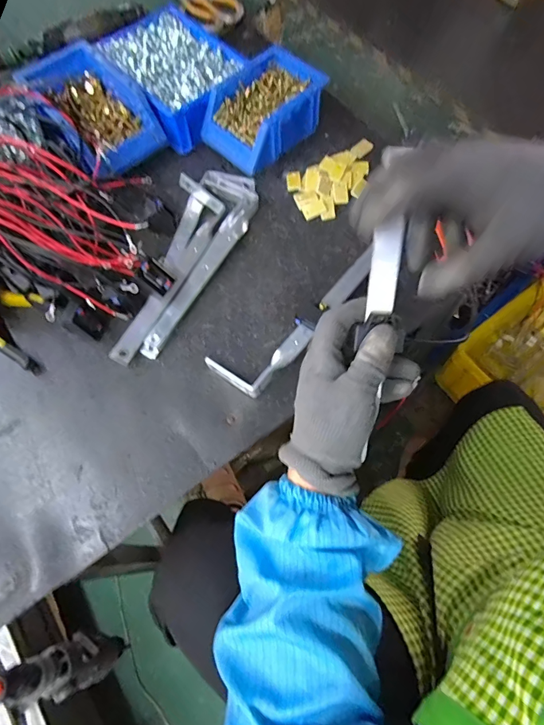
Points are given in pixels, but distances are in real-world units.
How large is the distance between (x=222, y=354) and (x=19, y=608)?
311mm

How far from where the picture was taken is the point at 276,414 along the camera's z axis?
42.2 centimetres

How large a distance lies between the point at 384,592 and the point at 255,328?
0.330 meters

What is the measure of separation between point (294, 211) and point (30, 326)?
1.194 feet

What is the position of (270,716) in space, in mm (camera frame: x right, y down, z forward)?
(-1, 222, 238)

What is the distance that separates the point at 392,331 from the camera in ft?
0.985

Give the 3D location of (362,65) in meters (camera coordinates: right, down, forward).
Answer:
(0.438, -1.431, 1.979)

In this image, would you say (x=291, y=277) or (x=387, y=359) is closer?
(x=387, y=359)

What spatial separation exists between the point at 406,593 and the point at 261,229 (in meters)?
0.485

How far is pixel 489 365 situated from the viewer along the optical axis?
1242 mm

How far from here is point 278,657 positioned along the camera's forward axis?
263mm

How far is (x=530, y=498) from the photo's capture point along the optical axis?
20.60 inches

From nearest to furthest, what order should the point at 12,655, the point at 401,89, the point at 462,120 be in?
the point at 12,655 < the point at 462,120 < the point at 401,89

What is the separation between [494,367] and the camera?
123.6 cm

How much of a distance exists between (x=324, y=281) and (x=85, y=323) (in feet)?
0.946

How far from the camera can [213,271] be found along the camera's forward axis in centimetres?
49.8

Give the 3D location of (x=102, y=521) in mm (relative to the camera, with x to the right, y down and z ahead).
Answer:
(-167, 157, 387)

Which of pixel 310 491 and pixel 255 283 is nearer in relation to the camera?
pixel 310 491

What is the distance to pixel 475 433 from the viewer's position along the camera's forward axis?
2.141ft

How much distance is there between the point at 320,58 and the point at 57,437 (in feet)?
7.325

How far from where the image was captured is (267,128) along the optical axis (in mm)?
521

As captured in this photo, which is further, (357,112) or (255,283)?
(357,112)

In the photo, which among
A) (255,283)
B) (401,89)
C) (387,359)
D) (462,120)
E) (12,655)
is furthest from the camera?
(401,89)
